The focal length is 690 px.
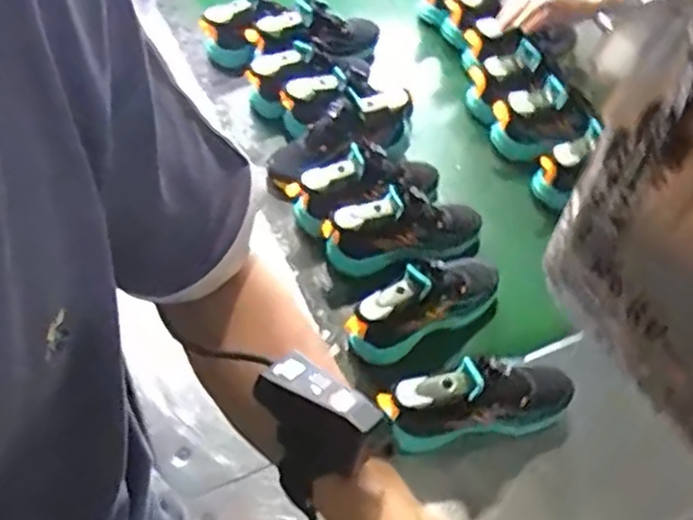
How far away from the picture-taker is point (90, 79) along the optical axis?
0.270 meters

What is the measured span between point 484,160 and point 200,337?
2.679 ft

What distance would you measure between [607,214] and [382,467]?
0.609 feet

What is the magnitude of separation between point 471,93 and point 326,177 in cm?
38.4

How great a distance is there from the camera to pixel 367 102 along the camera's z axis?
3.391ft

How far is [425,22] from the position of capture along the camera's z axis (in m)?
1.341

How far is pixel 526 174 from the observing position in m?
1.130

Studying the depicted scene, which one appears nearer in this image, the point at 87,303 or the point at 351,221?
the point at 87,303

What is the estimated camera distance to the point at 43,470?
32.6 centimetres

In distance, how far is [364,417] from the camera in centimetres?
33.4

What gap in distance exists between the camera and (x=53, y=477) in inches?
13.42

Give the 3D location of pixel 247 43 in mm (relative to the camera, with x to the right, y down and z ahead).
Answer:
(-163, -357, 1139)

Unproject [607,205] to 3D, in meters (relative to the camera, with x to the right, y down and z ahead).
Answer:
(0.143, -0.030, 0.378)

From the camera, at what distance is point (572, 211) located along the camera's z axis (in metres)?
0.404

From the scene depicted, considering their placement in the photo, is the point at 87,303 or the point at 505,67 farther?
the point at 505,67

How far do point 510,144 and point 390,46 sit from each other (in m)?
0.413

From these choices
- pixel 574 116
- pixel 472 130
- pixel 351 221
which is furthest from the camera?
pixel 472 130

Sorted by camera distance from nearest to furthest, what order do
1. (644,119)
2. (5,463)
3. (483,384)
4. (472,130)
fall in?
1. (5,463)
2. (644,119)
3. (483,384)
4. (472,130)

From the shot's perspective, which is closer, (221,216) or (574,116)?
(221,216)

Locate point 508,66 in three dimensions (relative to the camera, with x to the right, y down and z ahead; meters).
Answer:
(0.268, -0.320, 1.138)

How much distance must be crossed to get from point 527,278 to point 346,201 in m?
0.284

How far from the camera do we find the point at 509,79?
111.9cm

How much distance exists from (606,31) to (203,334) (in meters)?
1.231
